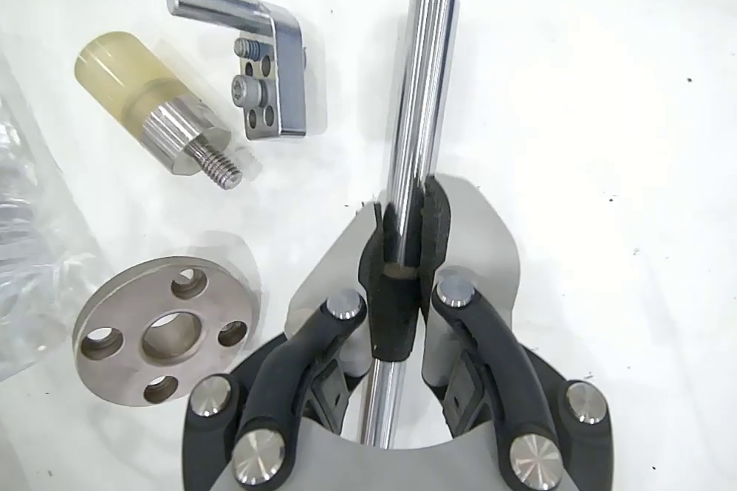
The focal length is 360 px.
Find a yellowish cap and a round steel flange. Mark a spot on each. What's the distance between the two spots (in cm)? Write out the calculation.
Yellowish cap: pixel (144, 95), depth ≈ 11.4 cm
Round steel flange: pixel (159, 337), depth ≈ 12.4 cm
Difference in the image plane ≈ 8.1 cm
Depth difference = 12.4 - 11.4 = 1.0 cm
Straight-line distance = √(difference in the image plane² + depth difference²) = √(8.1² + 1.0²) = 8.2 cm
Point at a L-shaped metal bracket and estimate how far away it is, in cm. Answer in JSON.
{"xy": [271, 66], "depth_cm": 11.1}
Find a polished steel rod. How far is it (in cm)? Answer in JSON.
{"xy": [427, 66], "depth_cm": 10.1}
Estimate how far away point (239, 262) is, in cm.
14.4
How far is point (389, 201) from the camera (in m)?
0.118
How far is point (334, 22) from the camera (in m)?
0.124
